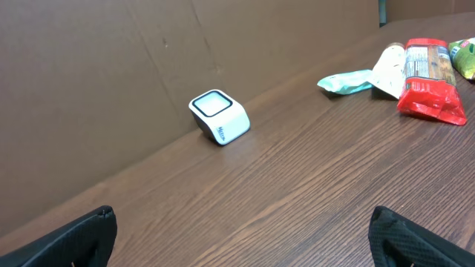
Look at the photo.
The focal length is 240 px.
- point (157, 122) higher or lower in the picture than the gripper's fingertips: higher
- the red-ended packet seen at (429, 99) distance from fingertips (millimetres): 405
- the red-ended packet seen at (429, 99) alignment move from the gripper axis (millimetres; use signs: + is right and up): (290, -39)
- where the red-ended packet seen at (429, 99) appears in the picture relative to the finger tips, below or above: above
